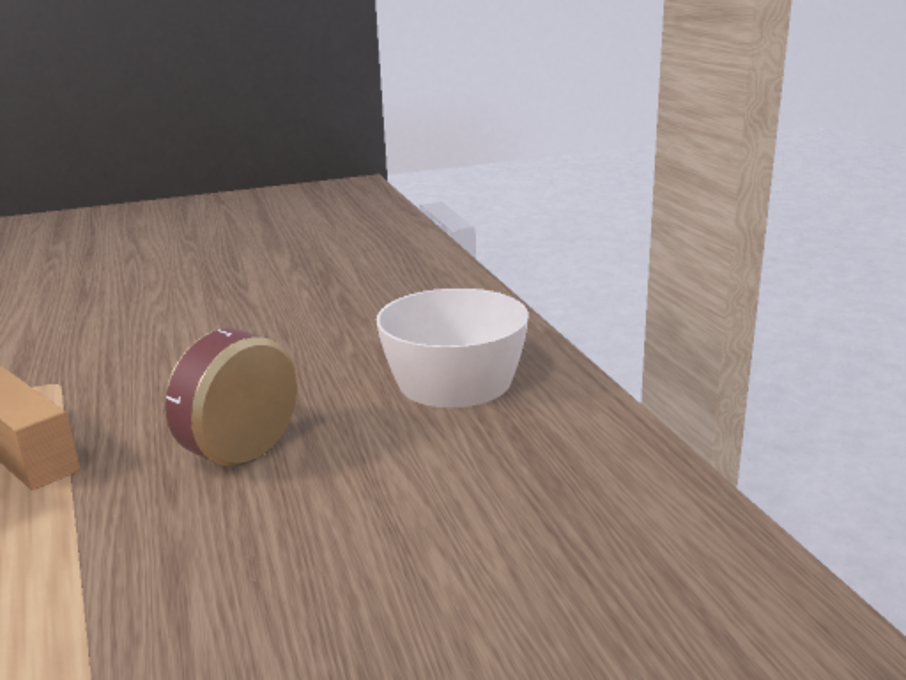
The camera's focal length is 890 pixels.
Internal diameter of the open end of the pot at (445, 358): 0.11m
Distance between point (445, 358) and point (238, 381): 0.14m
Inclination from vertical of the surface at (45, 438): 0 deg
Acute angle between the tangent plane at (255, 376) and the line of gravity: 0 deg
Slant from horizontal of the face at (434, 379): 75 deg
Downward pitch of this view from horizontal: 24 deg
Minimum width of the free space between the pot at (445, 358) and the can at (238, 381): 0.07m
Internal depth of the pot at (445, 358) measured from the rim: 0.05m
